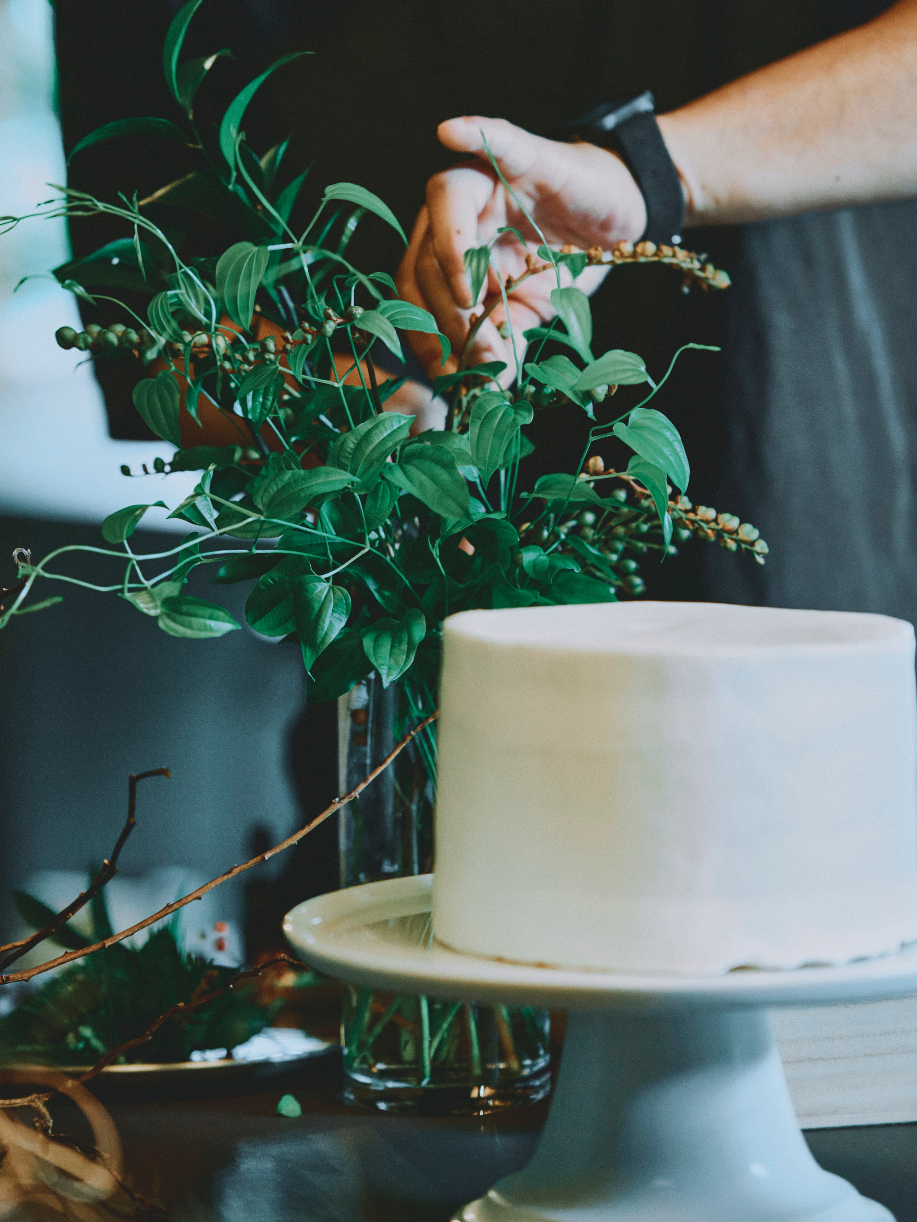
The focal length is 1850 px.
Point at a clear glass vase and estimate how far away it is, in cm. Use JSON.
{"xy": [396, 1023], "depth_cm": 82.7}
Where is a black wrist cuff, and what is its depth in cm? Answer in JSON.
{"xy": [640, 160], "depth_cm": 91.8}
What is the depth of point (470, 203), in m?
0.867
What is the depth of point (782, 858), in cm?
61.7
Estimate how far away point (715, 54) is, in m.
0.941
